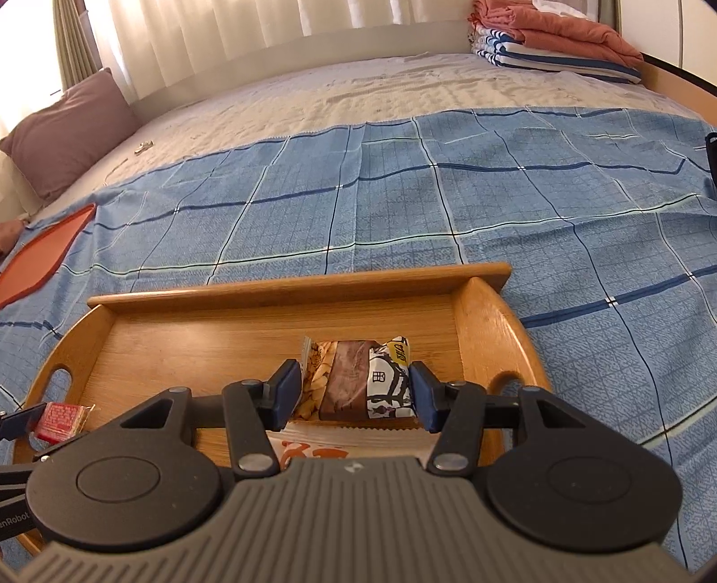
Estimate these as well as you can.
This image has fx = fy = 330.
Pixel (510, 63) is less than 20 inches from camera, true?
nope
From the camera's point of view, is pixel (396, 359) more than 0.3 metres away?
nope
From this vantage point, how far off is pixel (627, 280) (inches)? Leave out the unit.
7.6
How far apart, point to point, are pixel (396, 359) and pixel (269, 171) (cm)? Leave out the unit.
36.0
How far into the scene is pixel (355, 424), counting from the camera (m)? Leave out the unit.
0.132
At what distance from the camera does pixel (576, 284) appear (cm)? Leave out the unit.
20.4
